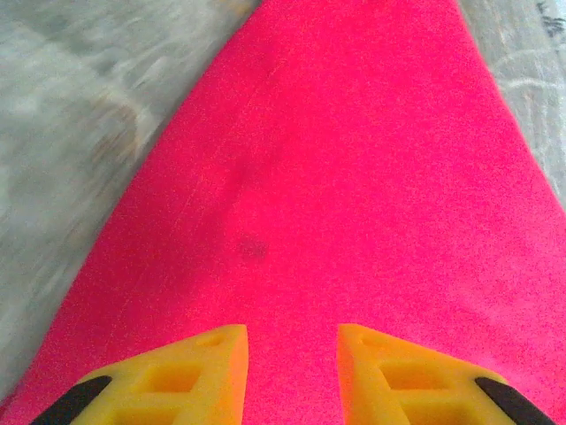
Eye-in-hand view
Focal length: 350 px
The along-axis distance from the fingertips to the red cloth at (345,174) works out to 5.7 cm.
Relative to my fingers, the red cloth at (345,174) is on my right.
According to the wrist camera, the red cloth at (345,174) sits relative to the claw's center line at 2.8 cm up.
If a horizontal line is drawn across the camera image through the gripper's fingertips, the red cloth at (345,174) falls above it.
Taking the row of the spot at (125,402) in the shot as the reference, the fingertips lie above it.
